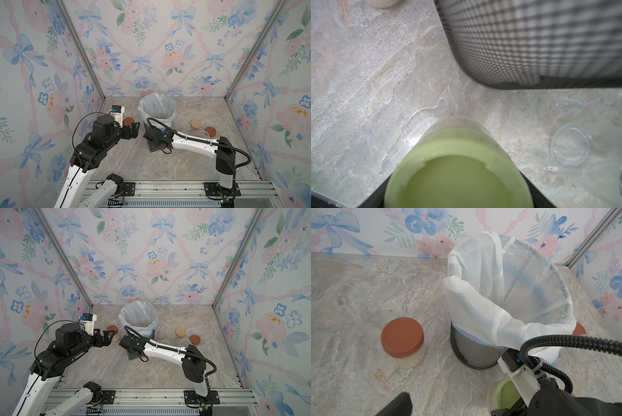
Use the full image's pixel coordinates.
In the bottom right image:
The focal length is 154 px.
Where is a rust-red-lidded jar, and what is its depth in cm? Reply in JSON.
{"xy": [402, 338], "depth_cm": 32.5}
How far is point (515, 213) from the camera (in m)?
0.599
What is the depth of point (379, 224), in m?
0.508
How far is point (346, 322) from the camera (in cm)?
41.9
